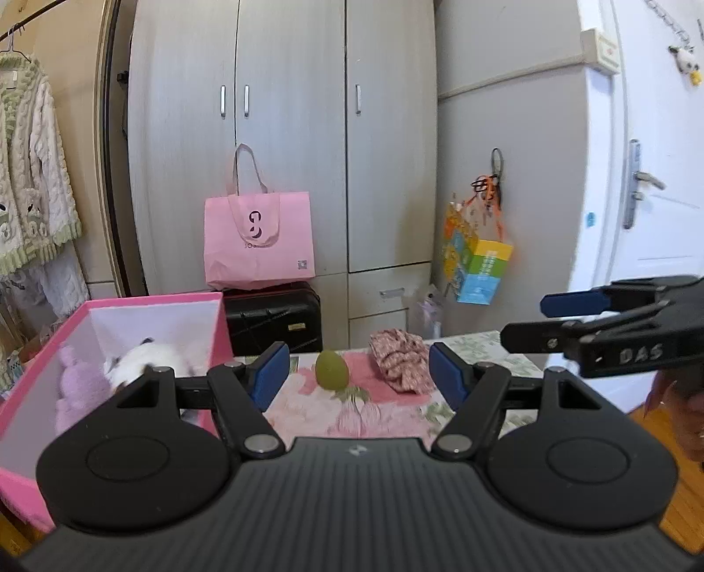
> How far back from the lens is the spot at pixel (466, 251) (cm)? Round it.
About 85cm.
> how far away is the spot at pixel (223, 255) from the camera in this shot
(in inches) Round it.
About 34in.
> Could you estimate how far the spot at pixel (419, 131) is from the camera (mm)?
About 1078mm.
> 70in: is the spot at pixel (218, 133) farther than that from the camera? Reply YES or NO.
NO.
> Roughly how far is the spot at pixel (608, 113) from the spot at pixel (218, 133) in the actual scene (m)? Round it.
About 1.04m.
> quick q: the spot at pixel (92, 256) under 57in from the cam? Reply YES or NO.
YES.
